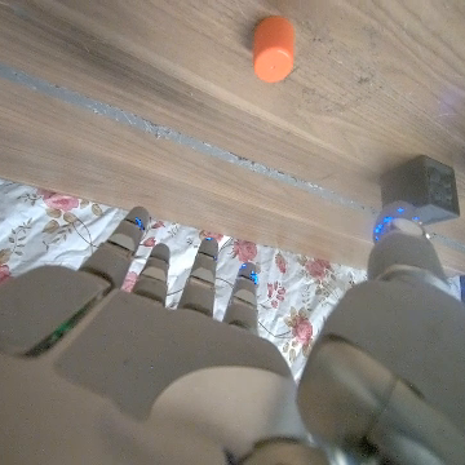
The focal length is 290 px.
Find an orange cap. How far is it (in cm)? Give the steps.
Pixel: (274, 30)
Edges: (253, 49), (292, 49)
Span in the image = 292 − 253 = 39 px
Actual span ≈ 2.4 cm
Distance = focal length × actual span / span in the image = 290 × 2.4 / 39 = 17.8 cm
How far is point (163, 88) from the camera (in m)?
0.249
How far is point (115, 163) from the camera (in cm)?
37.2
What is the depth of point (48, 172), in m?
0.411
